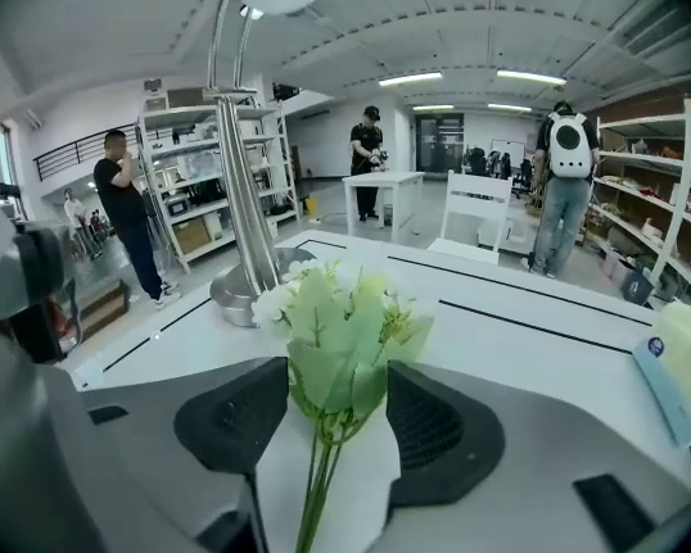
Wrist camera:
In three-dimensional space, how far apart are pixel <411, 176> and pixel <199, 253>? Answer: 259 cm.
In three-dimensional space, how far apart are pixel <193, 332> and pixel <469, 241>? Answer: 258 cm.
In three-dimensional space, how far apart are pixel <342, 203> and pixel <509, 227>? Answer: 300 cm.
